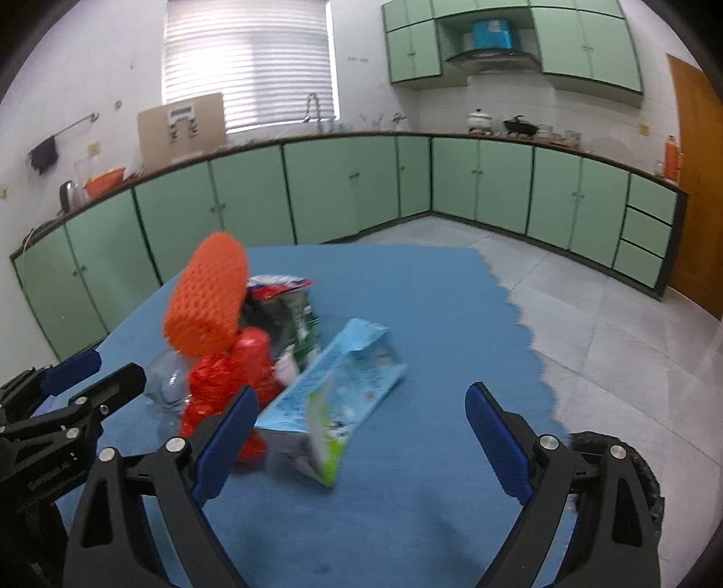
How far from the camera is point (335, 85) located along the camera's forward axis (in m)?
1.795

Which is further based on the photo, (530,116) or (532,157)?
(530,116)

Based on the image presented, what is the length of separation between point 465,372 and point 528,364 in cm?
5.8

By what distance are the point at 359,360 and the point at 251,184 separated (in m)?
1.481

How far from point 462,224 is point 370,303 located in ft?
7.061

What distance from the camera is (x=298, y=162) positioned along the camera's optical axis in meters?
1.442

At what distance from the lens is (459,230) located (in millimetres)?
2038

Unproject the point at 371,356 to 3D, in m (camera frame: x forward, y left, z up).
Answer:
(0.192, -0.007, -0.033)

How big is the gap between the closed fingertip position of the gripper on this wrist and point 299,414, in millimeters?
42

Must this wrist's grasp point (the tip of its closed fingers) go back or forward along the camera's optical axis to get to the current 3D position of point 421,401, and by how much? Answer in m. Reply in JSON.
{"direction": "forward", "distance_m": 0.064}

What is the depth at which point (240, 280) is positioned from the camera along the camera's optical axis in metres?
0.205

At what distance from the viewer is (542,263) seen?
59.08 inches

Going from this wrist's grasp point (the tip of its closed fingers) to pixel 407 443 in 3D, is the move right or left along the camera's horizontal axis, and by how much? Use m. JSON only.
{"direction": "right", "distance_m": 0.029}

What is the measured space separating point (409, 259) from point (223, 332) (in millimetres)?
299

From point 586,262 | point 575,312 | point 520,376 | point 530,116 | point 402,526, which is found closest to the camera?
point 402,526

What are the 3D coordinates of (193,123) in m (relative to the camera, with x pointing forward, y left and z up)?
(1.104, 0.965, 1.058)

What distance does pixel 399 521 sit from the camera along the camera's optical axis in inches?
4.77

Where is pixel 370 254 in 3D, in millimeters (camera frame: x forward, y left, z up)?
(423, -13, 82)

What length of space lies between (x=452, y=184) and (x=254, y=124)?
164.1 centimetres

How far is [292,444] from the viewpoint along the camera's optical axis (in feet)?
0.433

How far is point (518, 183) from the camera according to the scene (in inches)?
63.79

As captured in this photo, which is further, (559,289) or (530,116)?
(530,116)

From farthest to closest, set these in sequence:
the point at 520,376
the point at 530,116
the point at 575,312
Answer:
the point at 530,116
the point at 575,312
the point at 520,376

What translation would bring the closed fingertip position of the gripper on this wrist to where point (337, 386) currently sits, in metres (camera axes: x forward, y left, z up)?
(0.045, 0.017, -0.013)

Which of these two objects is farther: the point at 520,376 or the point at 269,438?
the point at 520,376

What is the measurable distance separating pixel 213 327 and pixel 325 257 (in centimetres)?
29.6

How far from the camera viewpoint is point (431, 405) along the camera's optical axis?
18.9 cm
